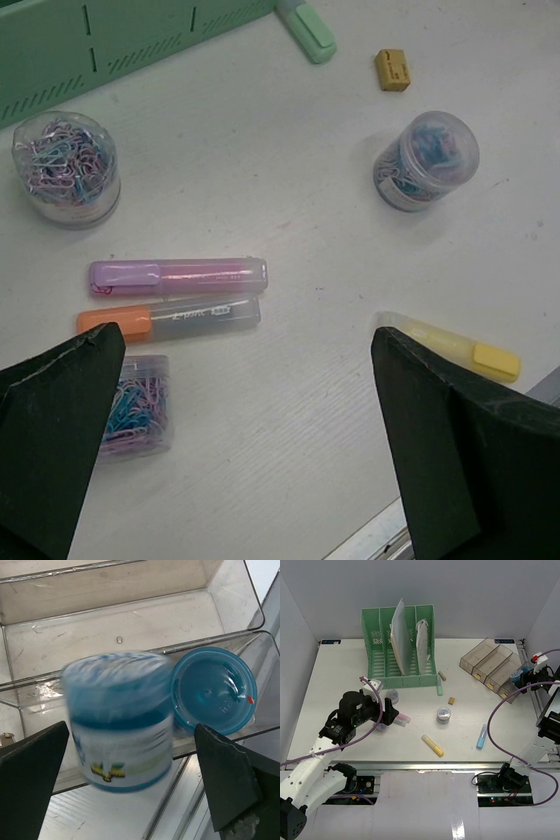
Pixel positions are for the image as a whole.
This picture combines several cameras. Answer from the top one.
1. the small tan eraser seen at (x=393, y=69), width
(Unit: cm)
2.7
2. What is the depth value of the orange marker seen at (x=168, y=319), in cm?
29.4
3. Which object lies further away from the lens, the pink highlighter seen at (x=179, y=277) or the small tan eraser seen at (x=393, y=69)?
small tan eraser
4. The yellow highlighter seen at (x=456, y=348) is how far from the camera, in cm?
33.9
